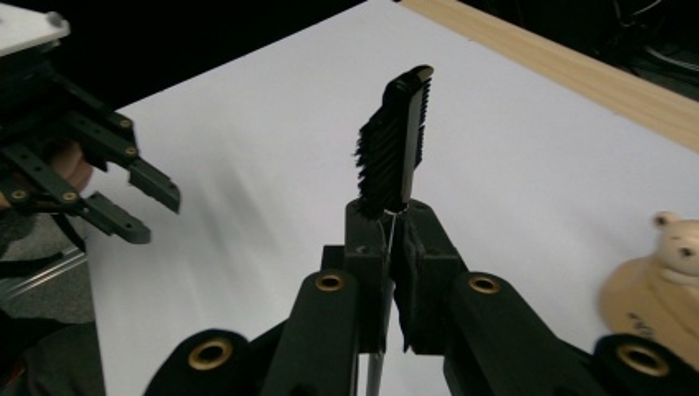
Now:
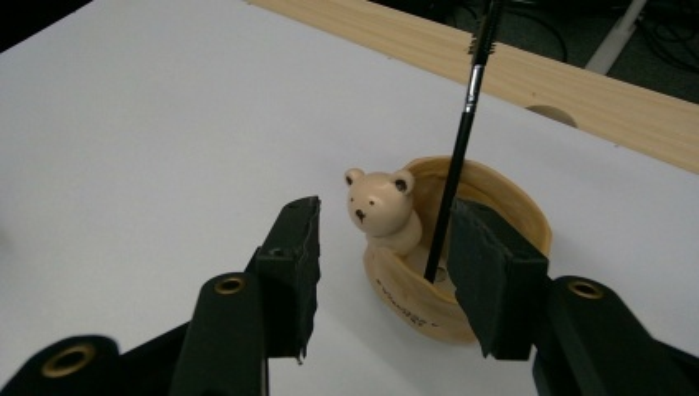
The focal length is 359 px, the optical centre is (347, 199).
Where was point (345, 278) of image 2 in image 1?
[571, 302]
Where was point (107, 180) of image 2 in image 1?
[346, 162]
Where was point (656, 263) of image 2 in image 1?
out of view
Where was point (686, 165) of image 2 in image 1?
out of view
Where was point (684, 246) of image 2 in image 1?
out of view
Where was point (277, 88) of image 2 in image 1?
[502, 118]
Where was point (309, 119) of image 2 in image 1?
[534, 153]
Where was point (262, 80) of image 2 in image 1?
[488, 108]
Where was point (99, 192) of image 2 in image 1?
[339, 170]
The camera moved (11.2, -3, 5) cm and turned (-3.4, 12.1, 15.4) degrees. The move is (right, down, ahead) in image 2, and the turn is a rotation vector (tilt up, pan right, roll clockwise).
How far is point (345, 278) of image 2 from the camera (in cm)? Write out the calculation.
In image 1: (571, 302)
Lens distortion: small
Corrected for the turn = (571, 302) rotated by (3.4, -12.1, -15.4) degrees = (490, 224)
Parallax in x = 490 - 345 = 145 px
Pixels from centre = 490 - 347 = 143 px
Depth = (focal length · move right - pixels from centre · move ahead) / parallax = (359 · 11.2 - 143 · 5) / 145 = (4020.8 - 715) / 145 = 3305.8 / 145 = 22.8 cm
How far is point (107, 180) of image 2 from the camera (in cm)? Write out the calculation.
In image 1: (346, 162)
Lens distortion: small
Corrected for the turn = (346, 162) rotated by (3.4, -12.1, -15.4) degrees = (256, 151)
Parallax in x = 256 - 107 = 149 px
Pixels from centre = 256 - 347 = -91 px
Depth = (focal length · move right - pixels from centre · move ahead) / parallax = (359 · 11.2 - (-91) · 5) / 149 = (4020.8 - (-455)) / 149 = 4475.8 / 149 = 30.0 cm
